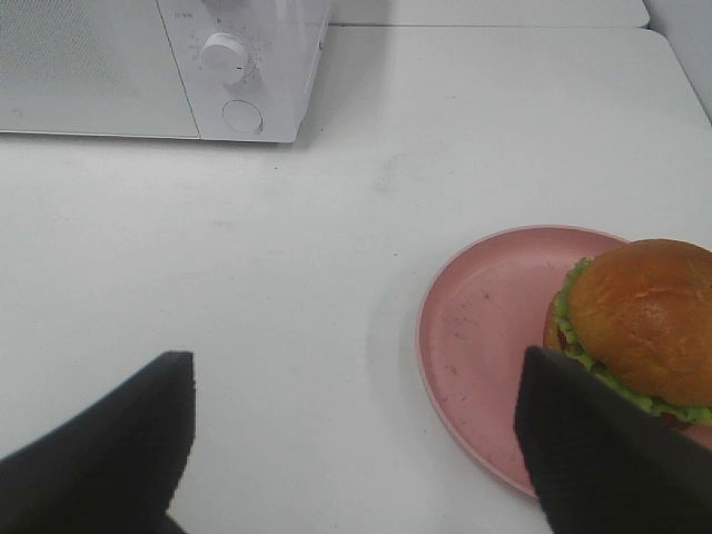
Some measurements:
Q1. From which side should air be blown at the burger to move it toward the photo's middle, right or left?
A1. right

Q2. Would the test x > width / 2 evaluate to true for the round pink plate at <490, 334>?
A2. yes

